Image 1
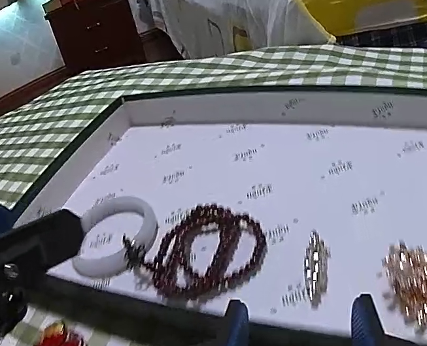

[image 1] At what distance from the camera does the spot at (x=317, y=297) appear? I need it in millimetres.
196

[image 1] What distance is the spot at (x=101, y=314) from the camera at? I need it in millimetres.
228

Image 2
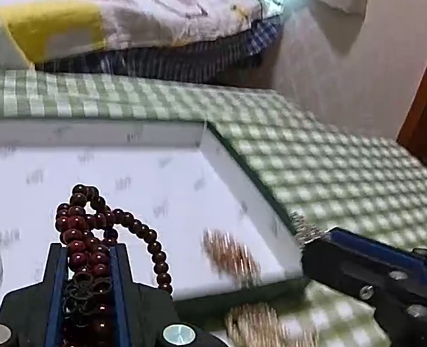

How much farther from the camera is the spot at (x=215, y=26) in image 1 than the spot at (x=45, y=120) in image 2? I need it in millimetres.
515

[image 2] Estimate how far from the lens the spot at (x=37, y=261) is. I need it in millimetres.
246

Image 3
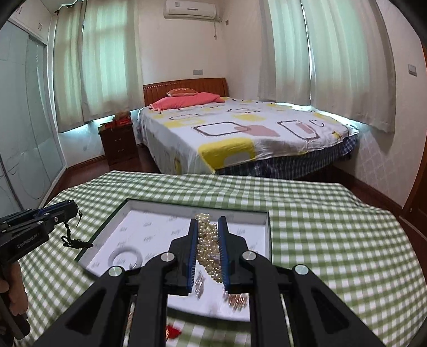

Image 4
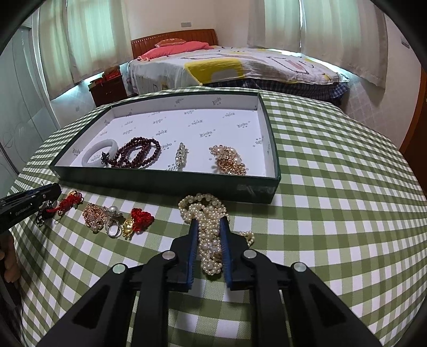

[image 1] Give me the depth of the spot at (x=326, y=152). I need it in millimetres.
291

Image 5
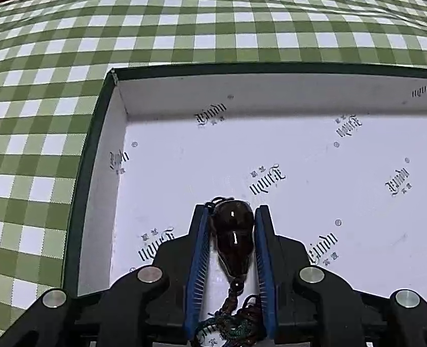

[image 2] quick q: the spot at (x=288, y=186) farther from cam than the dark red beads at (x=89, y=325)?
yes

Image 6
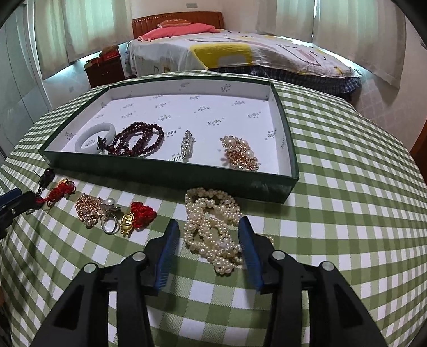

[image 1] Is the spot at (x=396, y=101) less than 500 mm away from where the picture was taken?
yes

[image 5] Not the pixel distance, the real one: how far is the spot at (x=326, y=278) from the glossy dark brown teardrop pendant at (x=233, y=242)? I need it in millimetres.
51

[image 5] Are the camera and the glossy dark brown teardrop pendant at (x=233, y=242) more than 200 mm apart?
no

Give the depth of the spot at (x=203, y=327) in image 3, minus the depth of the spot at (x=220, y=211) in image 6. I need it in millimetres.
33

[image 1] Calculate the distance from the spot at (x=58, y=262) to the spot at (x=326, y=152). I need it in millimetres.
213

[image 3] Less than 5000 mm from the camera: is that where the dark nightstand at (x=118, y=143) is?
yes

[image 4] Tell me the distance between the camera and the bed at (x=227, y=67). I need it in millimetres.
462

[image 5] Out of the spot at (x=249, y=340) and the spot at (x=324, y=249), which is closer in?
spot at (x=249, y=340)

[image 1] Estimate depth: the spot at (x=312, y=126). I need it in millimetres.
323

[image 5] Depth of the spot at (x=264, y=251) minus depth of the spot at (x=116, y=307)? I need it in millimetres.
24

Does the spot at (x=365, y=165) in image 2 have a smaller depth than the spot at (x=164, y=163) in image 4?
no

